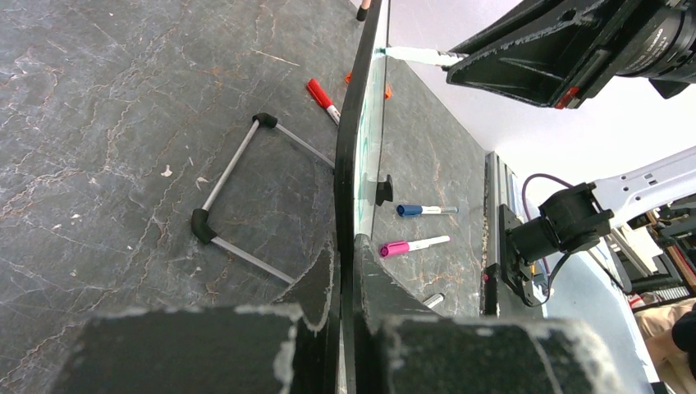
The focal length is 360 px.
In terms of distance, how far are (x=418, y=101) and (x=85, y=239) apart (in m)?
0.589

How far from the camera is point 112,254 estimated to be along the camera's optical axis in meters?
0.206

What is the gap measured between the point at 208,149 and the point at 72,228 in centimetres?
11.5

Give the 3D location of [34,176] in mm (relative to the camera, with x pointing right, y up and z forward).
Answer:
(-181, 13, 200)

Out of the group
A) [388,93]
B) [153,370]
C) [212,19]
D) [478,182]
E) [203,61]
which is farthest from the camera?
[478,182]

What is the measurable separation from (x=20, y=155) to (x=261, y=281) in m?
0.161

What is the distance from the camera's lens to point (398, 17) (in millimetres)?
718

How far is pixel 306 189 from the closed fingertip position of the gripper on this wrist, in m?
0.201

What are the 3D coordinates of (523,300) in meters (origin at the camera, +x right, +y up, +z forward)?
(0.250, -0.150, 0.522)

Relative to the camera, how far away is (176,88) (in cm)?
30.0

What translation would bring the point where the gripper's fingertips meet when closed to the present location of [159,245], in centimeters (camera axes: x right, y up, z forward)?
(-12.2, -1.2, 7.7)

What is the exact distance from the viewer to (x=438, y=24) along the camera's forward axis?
704mm

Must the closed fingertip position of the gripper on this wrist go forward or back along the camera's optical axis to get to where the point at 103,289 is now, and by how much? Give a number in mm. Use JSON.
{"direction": "forward", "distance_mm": 45}

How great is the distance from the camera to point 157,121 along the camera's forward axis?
0.272 m

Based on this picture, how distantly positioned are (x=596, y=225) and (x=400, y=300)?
52.1 centimetres

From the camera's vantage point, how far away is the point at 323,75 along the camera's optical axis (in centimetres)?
48.0

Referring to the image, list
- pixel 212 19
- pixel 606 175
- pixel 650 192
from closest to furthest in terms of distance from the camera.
pixel 212 19, pixel 650 192, pixel 606 175

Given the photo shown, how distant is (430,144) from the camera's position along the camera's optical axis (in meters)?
0.603

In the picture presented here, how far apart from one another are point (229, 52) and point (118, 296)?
0.271 metres

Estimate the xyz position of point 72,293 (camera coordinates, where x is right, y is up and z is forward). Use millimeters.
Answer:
(-148, -50, 185)

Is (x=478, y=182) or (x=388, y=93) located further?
(x=478, y=182)

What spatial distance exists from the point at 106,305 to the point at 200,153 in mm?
132

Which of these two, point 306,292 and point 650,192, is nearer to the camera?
point 306,292

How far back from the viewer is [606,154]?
763mm

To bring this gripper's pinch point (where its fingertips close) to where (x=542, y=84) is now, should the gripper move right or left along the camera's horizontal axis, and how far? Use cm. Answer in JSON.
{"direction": "right", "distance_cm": 14.3}

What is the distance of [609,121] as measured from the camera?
722 millimetres

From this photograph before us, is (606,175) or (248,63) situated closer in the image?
(248,63)
